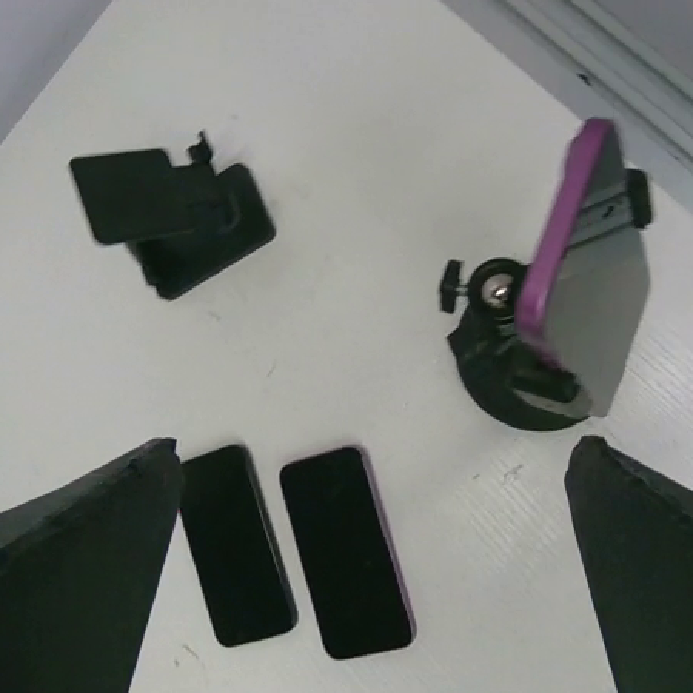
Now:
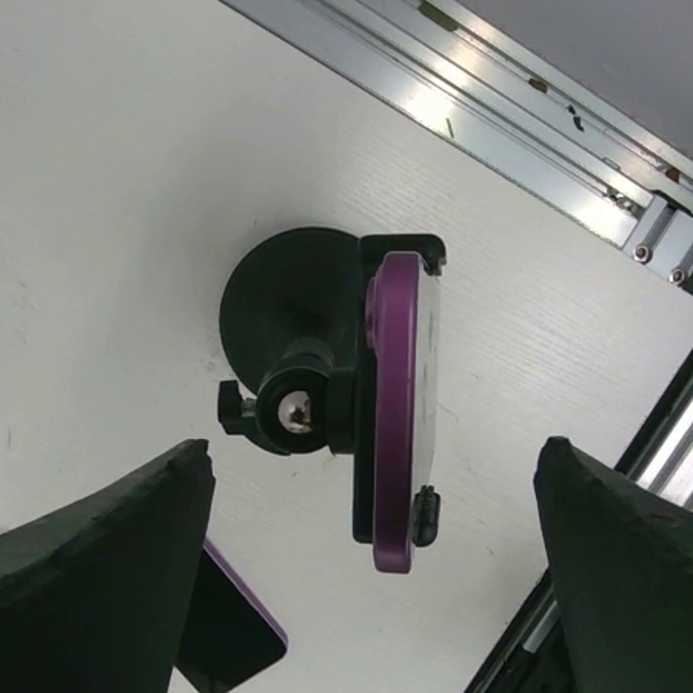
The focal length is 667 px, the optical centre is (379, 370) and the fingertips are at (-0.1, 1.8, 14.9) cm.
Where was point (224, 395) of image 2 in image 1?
[448, 272]
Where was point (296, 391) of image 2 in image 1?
[500, 274]
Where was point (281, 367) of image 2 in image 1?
[492, 255]
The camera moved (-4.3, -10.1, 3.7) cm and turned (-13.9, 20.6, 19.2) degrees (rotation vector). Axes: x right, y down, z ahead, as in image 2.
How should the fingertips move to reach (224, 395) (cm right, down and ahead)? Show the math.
Match in image 1: (448, 272)
Lens distortion: small
With the camera's turn undone = (448, 272) rotated by (13.9, -20.6, -19.2) degrees = (133, 114)
Parallax in y = 114 - 395 = -281 px
Pixels from centre = 114 - 370 = -256 px
Depth = (focal length × move down - pixels from centre × move ahead) / parallax = (667 × (-10.1) - (-256) × 3.7) / (-281) = (-6736.7 - (-947.2)) / (-281) = -5789.5 / (-281) = 20.6 cm
Right of the camera = (x - centre x) × depth / focal length = (224 - 379) × 20.6 / 667 = -4.8 cm
Down from the camera = (y - centre y) × depth / focal length = (395 - 370) × 20.6 / 667 = 0.8 cm
From the fingertips = (right, down, depth) - fingertips = (-4.8, 0.8, 20.6) - (-0.1, 1.8, 14.9) = (-4.7, -1.0, 5.7) cm
Is that point where the fingertips would close? no
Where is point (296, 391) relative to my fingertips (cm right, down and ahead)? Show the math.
Match in image 1: (500, 274)
Lens distortion: small
With the camera's turn undone = (500, 274) rotated by (13.9, -20.6, -19.2) degrees = (190, 103)
Parallax in y = 103 - 391 = -288 px
Pixels from centre = 103 - 370 = -267 px
Depth = (focal length × move down - pixels from centre × move ahead) / parallax = (667 × (-10.1) - (-267) × 3.7) / (-288) = (-6736.7 - (-987.9)) / (-288) = -5748.8 / (-288) = 20.0 cm
Right of the camera = (x - centre x) × depth / focal length = (296 - 379) × 20.0 / 667 = -2.5 cm
Down from the camera = (y - centre y) × depth / focal length = (391 - 370) × 20.0 / 667 = 0.6 cm
From the fingertips = (right, down, depth) - fingertips = (-2.5, 0.6, 20.0) - (-0.1, 1.8, 14.9) = (-2.4, -1.2, 5.1) cm
Is that point where the fingertips would close? no
